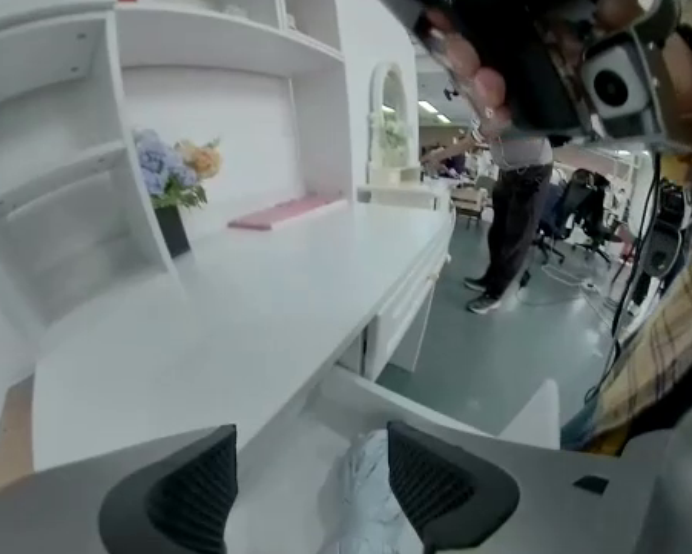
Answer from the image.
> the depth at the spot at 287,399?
about 156 millimetres
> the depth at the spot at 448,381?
about 1032 millimetres
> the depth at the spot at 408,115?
about 1674 millimetres
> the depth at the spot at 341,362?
about 348 millimetres
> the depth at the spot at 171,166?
about 344 millimetres
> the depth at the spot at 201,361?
about 184 millimetres
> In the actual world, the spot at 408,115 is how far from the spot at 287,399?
about 2110 millimetres
